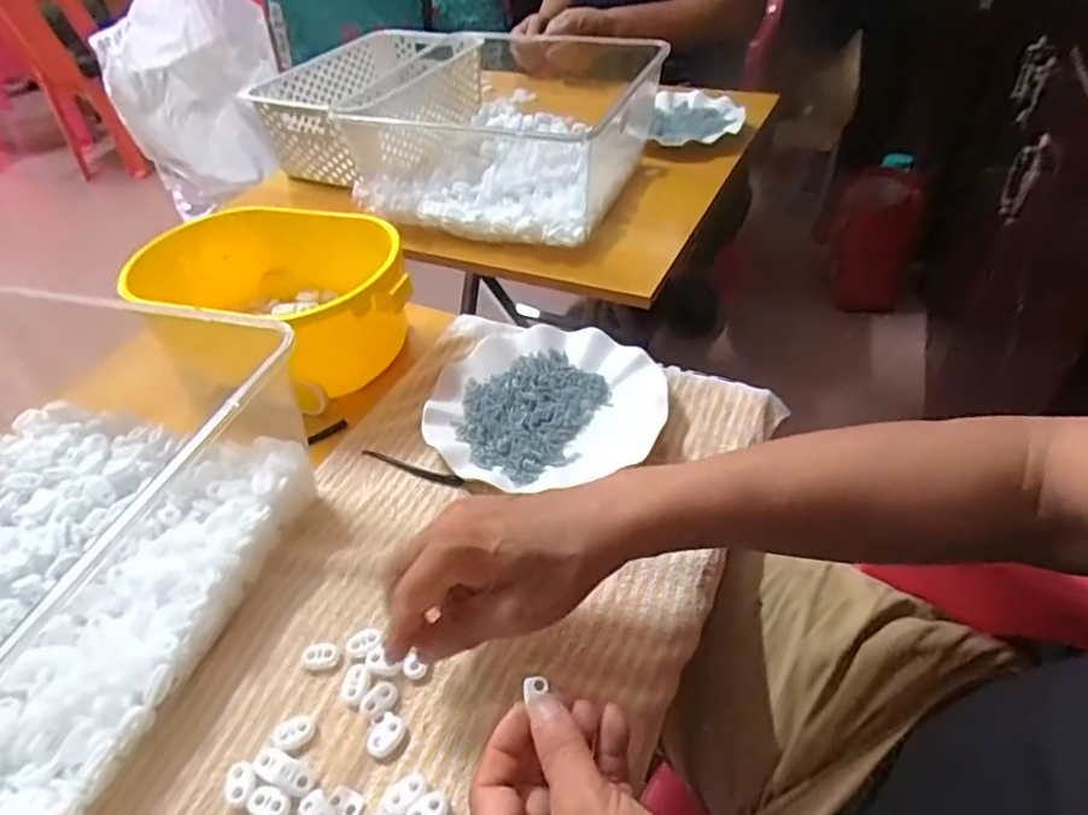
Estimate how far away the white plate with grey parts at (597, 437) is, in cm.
55.0
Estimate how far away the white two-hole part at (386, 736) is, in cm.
37.4
